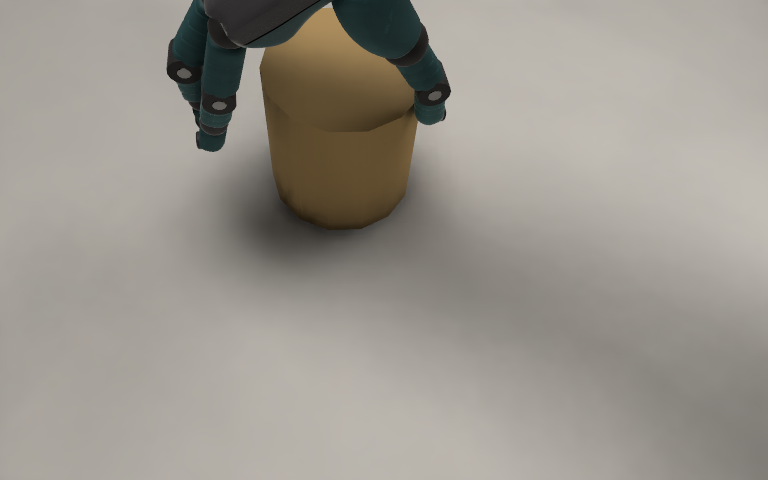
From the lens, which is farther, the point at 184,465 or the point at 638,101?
the point at 638,101

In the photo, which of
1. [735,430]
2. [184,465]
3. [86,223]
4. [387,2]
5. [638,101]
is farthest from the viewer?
[638,101]

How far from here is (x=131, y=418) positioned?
380 millimetres

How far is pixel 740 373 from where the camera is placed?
0.415 m

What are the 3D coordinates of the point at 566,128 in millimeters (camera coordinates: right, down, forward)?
(129, -79, 496)

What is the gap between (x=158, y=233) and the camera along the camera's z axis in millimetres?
435

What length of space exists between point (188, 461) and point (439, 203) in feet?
0.710

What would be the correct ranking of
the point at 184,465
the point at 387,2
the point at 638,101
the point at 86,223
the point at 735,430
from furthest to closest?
the point at 638,101
the point at 86,223
the point at 735,430
the point at 184,465
the point at 387,2

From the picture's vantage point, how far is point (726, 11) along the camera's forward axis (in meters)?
0.565

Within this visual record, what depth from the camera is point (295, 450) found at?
37.7 centimetres

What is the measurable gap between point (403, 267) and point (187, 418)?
6.00 inches

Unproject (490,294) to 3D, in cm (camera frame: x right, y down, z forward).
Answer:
(6.5, 3.3, 43.0)

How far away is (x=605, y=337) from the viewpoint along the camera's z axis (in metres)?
0.421

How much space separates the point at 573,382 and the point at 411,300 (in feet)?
0.344

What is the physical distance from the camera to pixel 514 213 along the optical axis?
0.459 m

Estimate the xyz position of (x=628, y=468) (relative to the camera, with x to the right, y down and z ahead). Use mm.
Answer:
(133, 125, 384)

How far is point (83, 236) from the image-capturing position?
1.412 feet

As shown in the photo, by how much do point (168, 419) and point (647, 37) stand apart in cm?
44.0

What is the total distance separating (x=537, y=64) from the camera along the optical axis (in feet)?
1.719

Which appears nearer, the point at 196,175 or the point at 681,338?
the point at 681,338

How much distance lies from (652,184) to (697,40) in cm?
15.0

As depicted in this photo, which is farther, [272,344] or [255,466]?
[272,344]

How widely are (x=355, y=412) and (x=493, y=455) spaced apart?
3.09 inches
